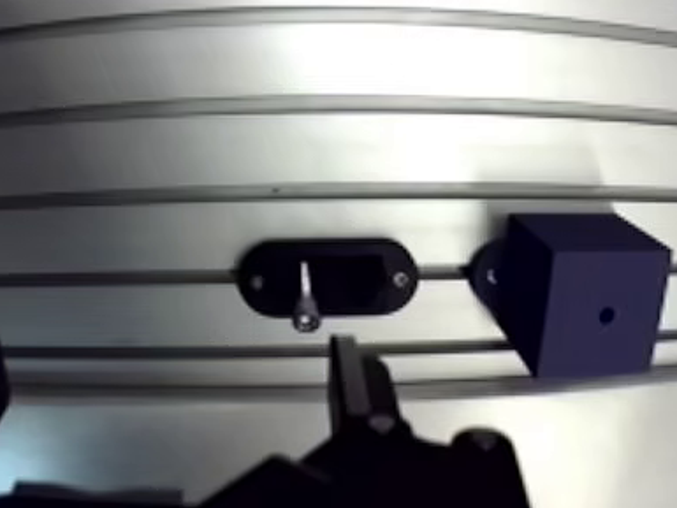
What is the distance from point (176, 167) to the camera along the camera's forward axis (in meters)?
0.370

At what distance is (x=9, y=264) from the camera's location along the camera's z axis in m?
0.378

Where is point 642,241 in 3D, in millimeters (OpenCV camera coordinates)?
(169, -8, 347)

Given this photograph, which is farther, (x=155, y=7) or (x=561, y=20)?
(x=561, y=20)

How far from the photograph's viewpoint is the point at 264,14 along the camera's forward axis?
0.353 metres

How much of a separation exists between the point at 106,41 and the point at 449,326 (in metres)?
0.264

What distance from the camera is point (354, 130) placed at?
372 mm

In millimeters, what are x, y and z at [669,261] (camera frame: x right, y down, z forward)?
(181, 3, 337)

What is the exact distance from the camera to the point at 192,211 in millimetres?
378

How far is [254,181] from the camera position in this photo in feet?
1.233

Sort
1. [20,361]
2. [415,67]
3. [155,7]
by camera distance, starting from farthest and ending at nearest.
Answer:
[20,361] > [415,67] > [155,7]

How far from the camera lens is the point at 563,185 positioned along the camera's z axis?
393 millimetres

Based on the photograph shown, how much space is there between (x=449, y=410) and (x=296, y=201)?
166mm

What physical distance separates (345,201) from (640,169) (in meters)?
0.189

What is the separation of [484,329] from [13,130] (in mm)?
310

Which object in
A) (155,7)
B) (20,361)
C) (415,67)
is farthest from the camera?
(20,361)

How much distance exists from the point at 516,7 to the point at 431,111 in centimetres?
7.9

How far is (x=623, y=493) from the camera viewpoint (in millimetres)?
462

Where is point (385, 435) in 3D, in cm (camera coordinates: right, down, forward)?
(0.9, 3.3, 12.1)

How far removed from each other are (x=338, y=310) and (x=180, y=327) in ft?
0.323

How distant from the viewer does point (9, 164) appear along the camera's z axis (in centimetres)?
35.9

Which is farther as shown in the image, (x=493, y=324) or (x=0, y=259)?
(x=493, y=324)
